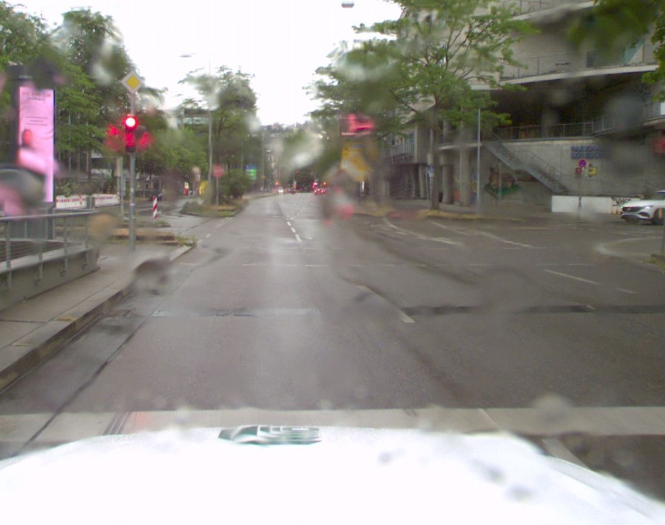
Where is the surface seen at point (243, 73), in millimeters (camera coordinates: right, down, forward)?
(-7232, -14800, 46808)

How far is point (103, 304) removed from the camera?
797cm

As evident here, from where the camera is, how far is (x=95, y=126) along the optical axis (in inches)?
2334

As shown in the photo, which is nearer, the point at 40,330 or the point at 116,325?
the point at 40,330

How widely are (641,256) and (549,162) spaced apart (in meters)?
29.6

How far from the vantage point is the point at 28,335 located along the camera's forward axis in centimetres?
597

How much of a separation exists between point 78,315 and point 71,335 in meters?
0.48

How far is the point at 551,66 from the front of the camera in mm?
43130

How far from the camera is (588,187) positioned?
4134 cm

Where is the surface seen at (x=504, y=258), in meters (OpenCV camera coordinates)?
(3.92, -0.16, 15.11)

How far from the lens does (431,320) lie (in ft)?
25.4

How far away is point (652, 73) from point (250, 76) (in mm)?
35579

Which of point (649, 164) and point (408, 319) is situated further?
point (649, 164)

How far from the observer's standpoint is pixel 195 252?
15.8m

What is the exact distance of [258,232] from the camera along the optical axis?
942 inches

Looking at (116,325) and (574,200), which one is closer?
(116,325)

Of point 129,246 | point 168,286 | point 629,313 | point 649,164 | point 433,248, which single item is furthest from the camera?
point 649,164

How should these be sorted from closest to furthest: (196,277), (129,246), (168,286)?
(168,286) → (196,277) → (129,246)

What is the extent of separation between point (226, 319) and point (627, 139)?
37312 millimetres

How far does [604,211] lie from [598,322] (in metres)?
33.8

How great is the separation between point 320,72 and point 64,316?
41.2 metres

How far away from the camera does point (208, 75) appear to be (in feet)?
152

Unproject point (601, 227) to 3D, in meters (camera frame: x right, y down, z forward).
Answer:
(11.27, -1.63, 27.89)
